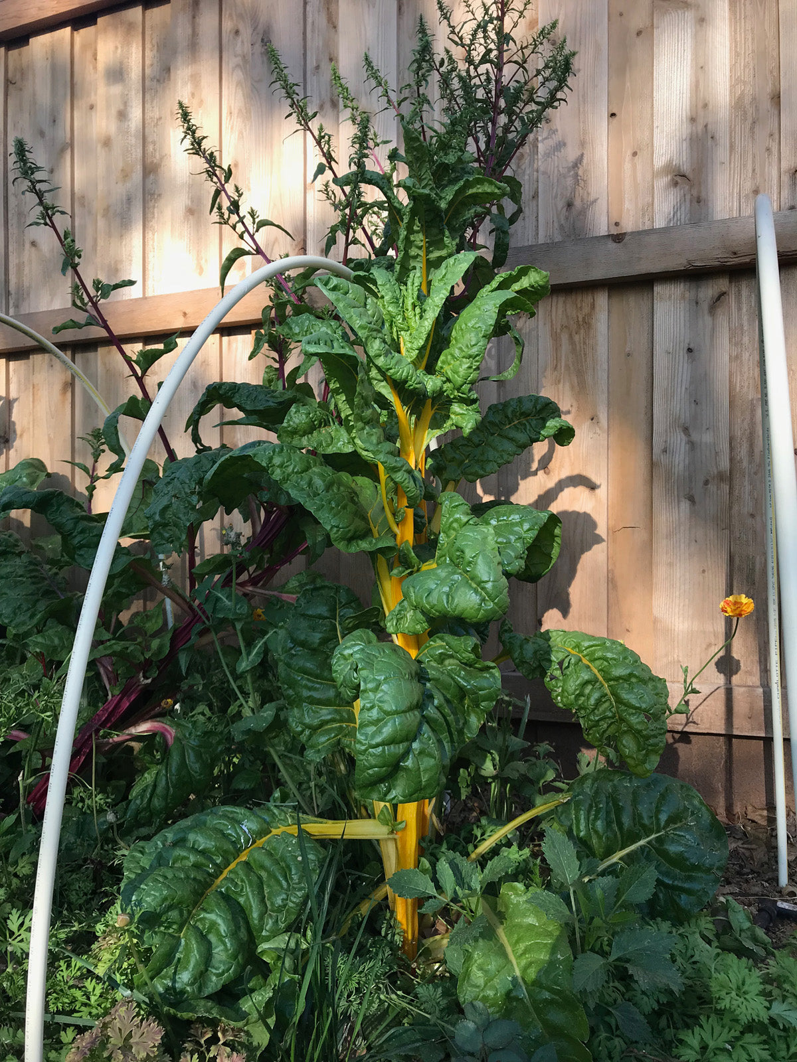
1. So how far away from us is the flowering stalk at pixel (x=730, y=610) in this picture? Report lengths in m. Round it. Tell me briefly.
1.5 m or so.
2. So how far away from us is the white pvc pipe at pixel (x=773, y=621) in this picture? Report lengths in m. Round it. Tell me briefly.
1.3 m or so.
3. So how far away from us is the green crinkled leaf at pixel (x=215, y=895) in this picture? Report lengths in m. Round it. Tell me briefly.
1.1 m or so.
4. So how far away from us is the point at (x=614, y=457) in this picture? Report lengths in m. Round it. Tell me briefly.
1.7 m or so.
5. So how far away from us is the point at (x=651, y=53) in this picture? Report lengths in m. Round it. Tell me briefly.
1.7 m or so.
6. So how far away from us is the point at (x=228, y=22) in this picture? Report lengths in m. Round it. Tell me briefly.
2.0 m or so.
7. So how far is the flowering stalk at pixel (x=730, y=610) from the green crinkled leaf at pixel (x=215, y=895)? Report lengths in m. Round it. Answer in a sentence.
It comes to 0.9 m.
